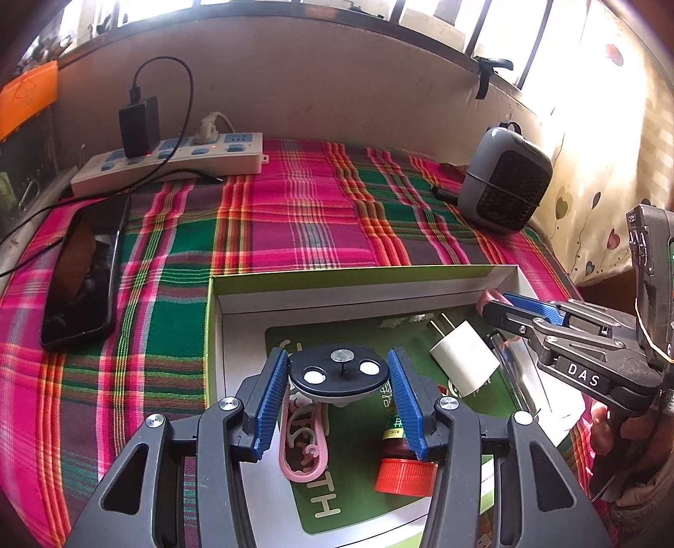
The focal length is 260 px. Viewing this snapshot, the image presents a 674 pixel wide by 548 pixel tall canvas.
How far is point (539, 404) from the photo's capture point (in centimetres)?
15.0

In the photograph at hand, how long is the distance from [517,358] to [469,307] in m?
0.064

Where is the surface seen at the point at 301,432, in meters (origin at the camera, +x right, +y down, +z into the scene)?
(-0.016, 0.067, 0.106)

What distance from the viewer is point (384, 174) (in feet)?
1.053

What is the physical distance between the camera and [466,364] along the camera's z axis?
139 millimetres

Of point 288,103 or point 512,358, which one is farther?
point 288,103

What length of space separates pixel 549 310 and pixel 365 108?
35.8 centimetres

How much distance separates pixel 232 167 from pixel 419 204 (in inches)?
8.58

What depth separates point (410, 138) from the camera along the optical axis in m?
0.374

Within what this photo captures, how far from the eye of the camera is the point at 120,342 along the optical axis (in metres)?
0.117

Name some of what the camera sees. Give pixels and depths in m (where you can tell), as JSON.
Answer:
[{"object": "white charger plug", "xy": [464, 365], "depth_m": 0.139}, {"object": "pink clip", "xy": [301, 449], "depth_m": 0.105}, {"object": "dark phone", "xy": [80, 287]}, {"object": "power strip", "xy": [193, 163], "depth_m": 0.223}, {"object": "open green-rimmed box", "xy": [358, 276], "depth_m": 0.151}, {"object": "round black disc", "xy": [339, 373], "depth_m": 0.107}]

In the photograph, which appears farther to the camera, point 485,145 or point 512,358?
point 485,145

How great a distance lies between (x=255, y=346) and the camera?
140 mm

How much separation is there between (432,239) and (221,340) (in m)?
0.216

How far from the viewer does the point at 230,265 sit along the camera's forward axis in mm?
174

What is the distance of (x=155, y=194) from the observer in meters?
0.207

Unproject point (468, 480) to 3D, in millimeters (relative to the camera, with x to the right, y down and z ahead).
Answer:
(31, 46, 43)

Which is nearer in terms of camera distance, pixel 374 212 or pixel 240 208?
pixel 240 208
